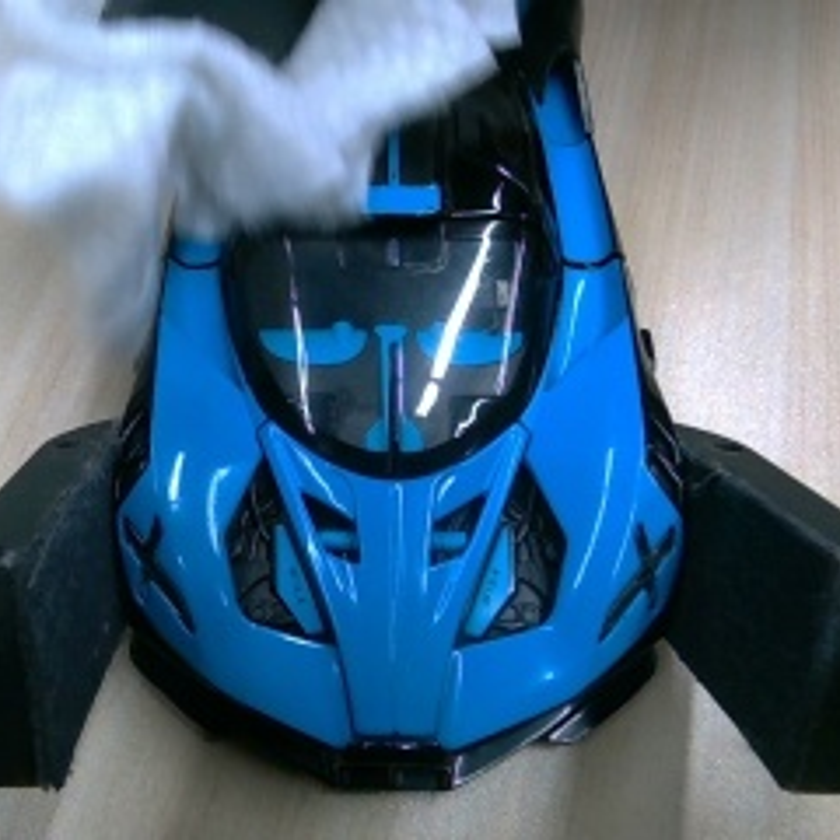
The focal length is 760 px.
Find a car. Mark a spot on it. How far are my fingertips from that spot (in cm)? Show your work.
Where the fingertips would meet: at (383, 470), depth ≈ 11.4 cm
Car: at (397, 523), depth ≈ 7.7 cm
Forward = object depth − fingertip depth = 7.7 − 11.4 = -3.7 cm
Right of the fingertips ≈ -0.2 cm
Down from the fingertips ≈ 0.3 cm
Total distance = √(forward² + right² + down²) = √((-3.7)² + (-0.2)² + 0.3²) = 3.7 cm
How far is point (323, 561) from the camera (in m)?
0.076
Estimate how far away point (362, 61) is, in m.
0.088
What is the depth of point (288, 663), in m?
0.075
